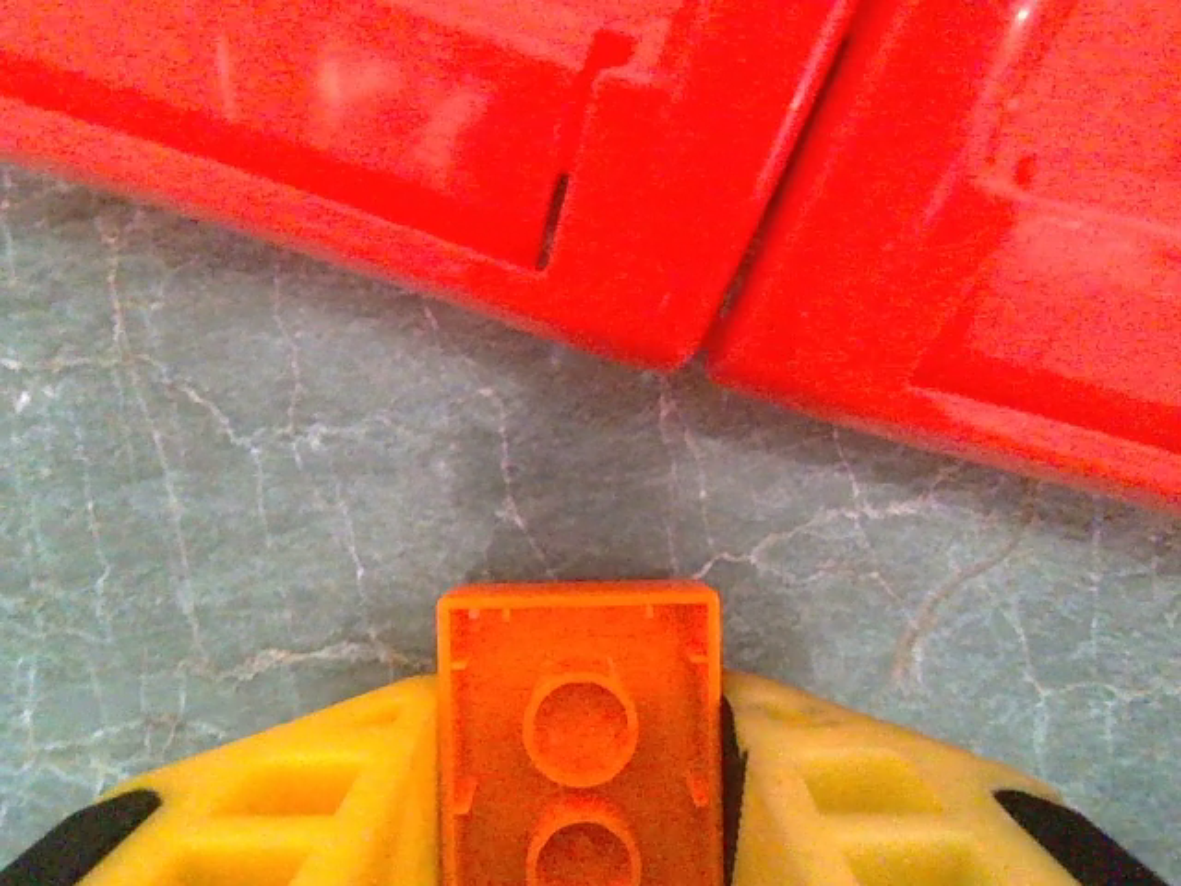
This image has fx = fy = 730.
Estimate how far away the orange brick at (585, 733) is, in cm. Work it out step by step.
Real size ≈ 3.1 cm
Endpoints: (440, 733), (718, 733)
Size in the image = 718 - 440 = 278 px
Distance from the camera = focal length * real size / size in the image = 730 * 3.1 / 278 = 8.1 cm
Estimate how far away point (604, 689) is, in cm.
8.1
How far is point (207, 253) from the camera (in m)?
0.096
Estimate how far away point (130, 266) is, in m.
0.096
